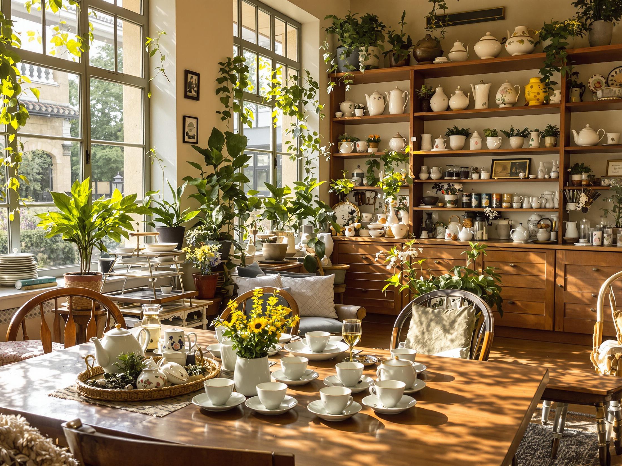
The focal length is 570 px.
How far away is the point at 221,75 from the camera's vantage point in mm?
4792

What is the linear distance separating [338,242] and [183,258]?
248 centimetres

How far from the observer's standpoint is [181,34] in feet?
14.1

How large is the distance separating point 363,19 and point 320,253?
9.07 ft

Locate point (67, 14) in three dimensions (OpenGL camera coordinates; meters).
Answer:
(-1.62, 1.45, -3.75)

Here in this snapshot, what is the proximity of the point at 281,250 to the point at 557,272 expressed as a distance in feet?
8.50

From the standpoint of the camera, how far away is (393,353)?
6.55ft

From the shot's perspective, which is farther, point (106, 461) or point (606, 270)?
point (606, 270)

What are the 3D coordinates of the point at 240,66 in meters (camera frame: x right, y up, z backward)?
(-0.63, 1.49, -5.04)

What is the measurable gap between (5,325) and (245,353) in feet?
7.09

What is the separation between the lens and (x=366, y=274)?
20.4 feet

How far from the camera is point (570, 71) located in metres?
5.50

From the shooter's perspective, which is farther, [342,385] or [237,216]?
[237,216]

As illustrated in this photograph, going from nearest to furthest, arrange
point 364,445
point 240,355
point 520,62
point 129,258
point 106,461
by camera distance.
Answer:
point 106,461, point 364,445, point 240,355, point 129,258, point 520,62

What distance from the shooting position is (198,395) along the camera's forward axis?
1.62 metres

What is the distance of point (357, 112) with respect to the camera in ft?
21.5

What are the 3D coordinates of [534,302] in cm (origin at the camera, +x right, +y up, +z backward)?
(214, -66, -541)

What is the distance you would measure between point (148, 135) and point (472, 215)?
354 cm

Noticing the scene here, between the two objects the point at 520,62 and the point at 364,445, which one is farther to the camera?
the point at 520,62

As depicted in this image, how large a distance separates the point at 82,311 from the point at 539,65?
4.99m

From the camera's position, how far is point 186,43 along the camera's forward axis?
4377 millimetres

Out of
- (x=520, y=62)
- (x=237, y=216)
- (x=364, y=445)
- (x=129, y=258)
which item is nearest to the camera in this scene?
(x=364, y=445)

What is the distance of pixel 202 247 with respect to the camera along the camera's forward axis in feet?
13.1
